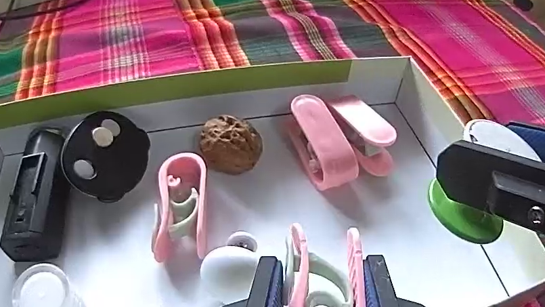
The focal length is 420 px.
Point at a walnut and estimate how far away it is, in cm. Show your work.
Position in the image: (231, 146)
Endpoints: (200, 137), (261, 152)
Span in the image = sqrt((261 - 200)^2 + (152 - 137)^2) = 63 px
Real span ≈ 2.9 cm
Distance = focal length * real span / span in the image = 420 * 2.9 / 63 = 19.3 cm
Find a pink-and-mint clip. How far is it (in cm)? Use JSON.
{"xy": [183, 174], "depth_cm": 17.8}
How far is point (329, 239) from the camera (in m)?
0.184
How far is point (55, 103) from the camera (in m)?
0.175
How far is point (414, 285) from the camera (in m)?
0.173
